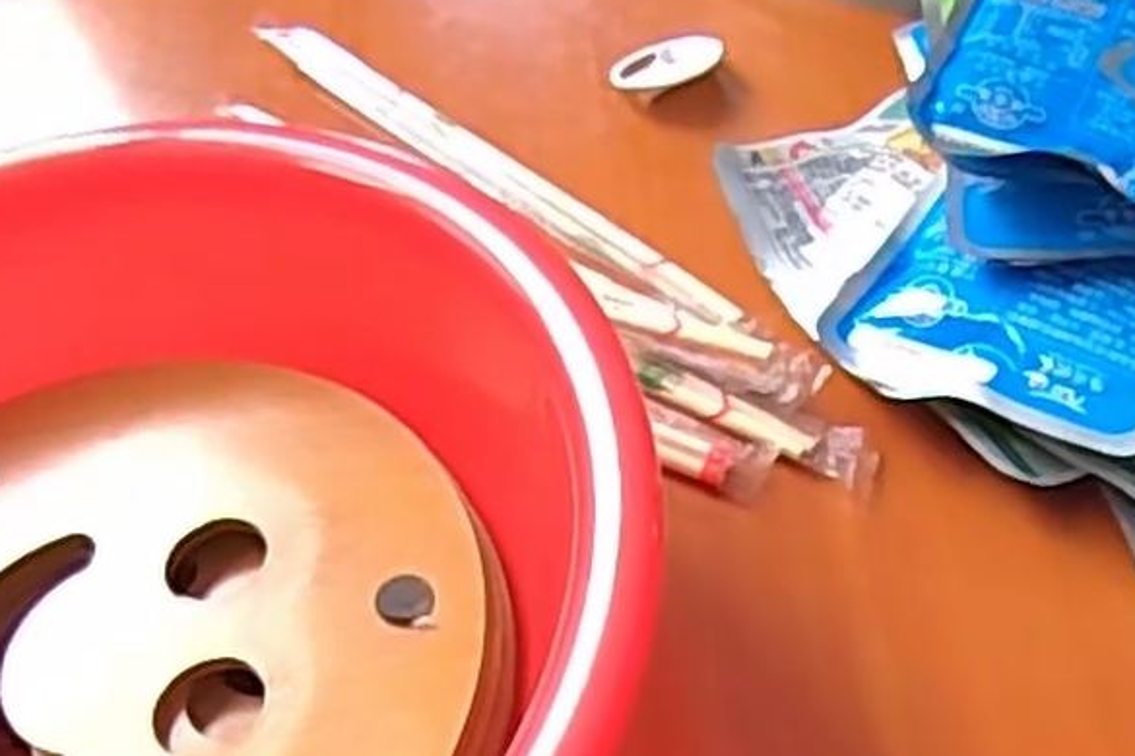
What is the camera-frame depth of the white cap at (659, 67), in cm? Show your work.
Edge pixels: (609, 82), (724, 47)
Actual size across the line of sight ≈ 3.8 cm
Apparent size = sqrt((724 - 609)^2 + (82 - 47)^2) = 120 px
Focal length ≈ 1370 px
Distance from the camera = focal length * actual size / apparent size = 1370 * 3.8 / 120 = 43.4 cm
